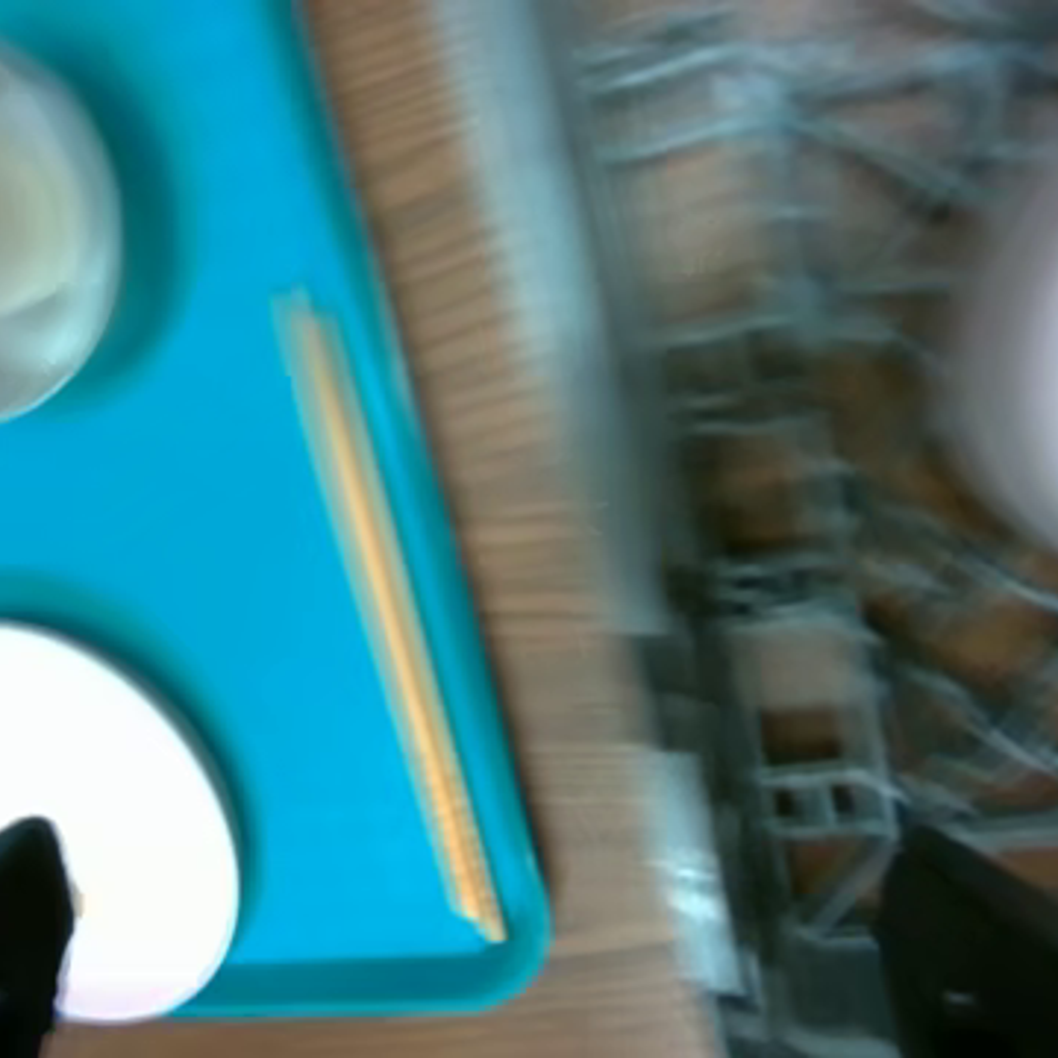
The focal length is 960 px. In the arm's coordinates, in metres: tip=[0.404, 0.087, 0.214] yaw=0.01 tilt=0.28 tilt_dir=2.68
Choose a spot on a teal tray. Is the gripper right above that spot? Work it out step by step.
Teal tray: pixel (116, 518)
Spot straight below the gripper: (610, 531)
Error right in the picture ≈ -0.196 m
Error up in the picture ≈ -0.043 m
Picture right, in the arm's axes = (cos(yaw), sin(yaw)) = (cos(0.01), sin(0.01)) = (1.000, 0.010)
Picture up, in the arm's axes = (-sin(yaw), cos(yaw)) = (-0.010, 1.000)
Move = error right × picture right + error up × picture up = -0.196 × (1.000, 0.010) + (-0.043) × (-0.010, 1.000) = (-0.196, -0.045) m
Goal = tip + move = (0.404, 0.087) + (-0.196, -0.045) = (0.208, 0.042) m
Distance to move = √((-0.196)² + (-0.045)²) = 0.201 m
Lined up (within 0.02 m)? 0.201 ≥ 0.02, so no
